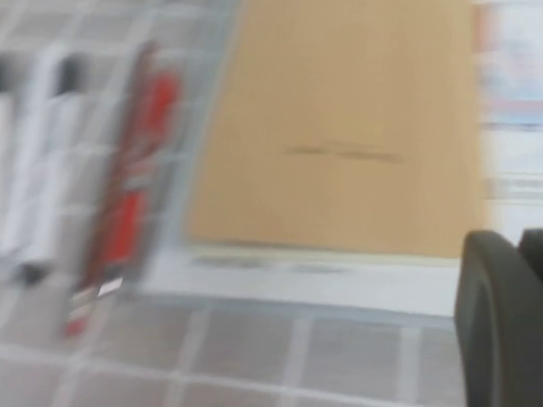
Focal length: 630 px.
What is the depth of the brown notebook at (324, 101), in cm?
33.6
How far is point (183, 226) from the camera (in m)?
0.290
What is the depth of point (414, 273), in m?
0.286
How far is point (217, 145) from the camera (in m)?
0.317
